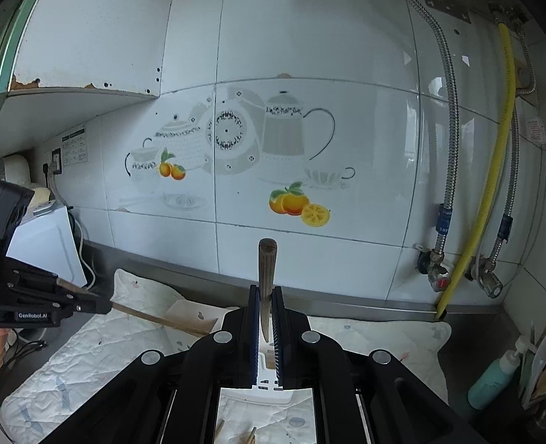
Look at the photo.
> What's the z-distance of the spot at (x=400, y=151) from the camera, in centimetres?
30.3 centimetres
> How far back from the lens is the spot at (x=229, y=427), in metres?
0.233 metres
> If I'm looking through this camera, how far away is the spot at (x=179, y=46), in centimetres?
32.3 centimetres
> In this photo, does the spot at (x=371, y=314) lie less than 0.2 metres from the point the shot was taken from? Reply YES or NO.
NO
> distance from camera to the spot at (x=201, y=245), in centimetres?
44.2 centimetres
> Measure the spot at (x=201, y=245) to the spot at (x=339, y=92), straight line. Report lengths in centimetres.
37.0 centimetres
